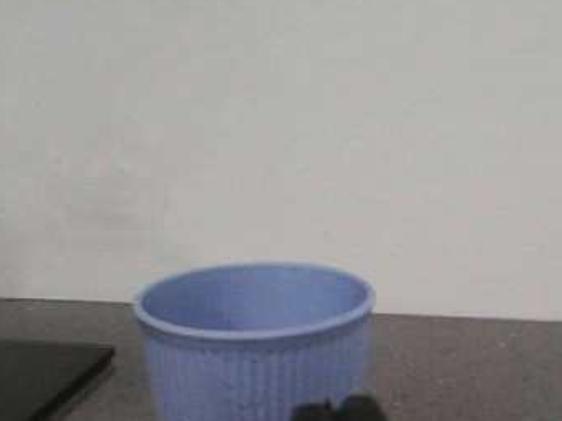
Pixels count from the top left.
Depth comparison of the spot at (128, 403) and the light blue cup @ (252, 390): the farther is the spot at (128, 403).
